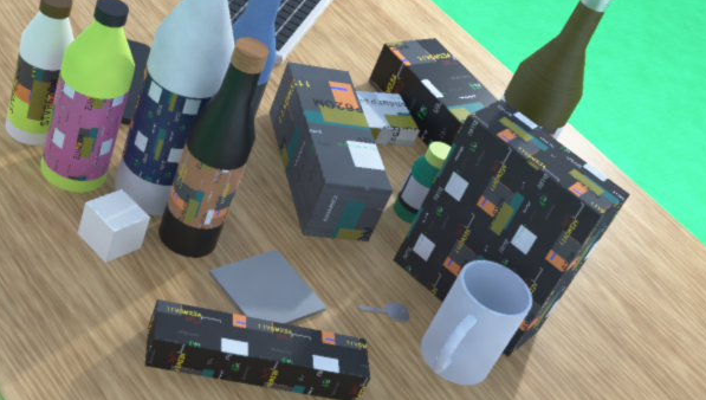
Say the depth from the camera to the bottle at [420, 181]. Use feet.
3.9 ft
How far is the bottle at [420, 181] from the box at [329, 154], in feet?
0.4 ft
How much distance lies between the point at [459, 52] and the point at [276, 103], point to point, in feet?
1.3 ft
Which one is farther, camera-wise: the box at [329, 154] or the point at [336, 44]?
the point at [336, 44]
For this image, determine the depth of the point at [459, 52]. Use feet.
5.2 ft
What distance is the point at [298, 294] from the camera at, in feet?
3.5 ft
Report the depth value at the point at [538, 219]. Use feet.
3.4 ft
